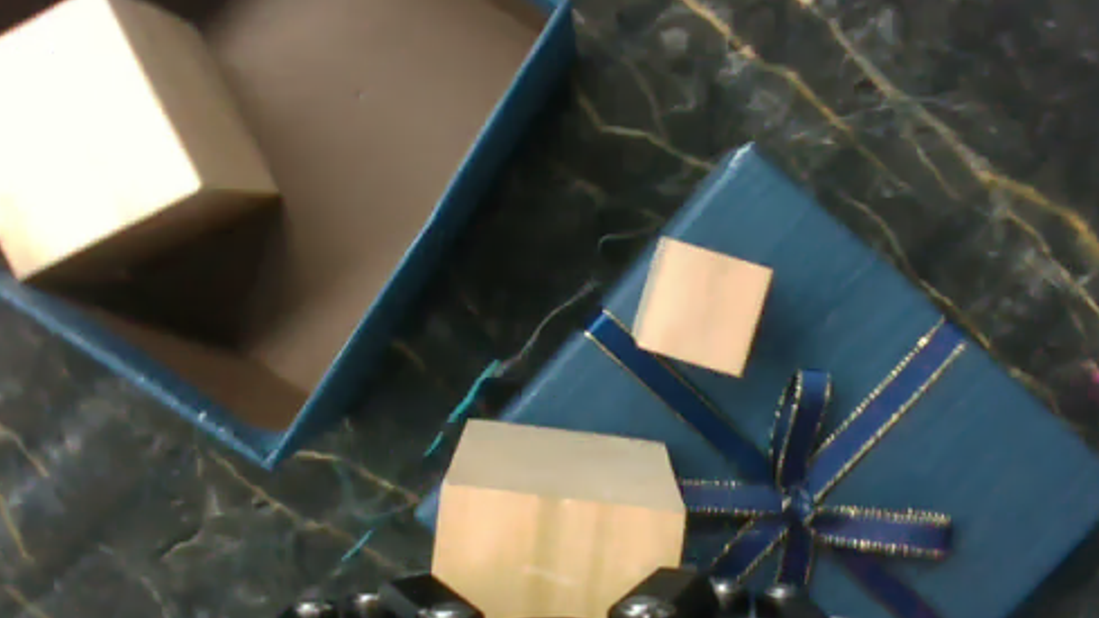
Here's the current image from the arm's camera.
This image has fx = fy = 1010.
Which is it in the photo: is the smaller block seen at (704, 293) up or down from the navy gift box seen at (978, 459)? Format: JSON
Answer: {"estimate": "up"}
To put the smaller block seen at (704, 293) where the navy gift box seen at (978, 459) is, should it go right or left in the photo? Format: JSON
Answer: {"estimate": "right"}
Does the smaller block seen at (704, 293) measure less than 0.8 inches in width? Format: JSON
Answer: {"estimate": false}
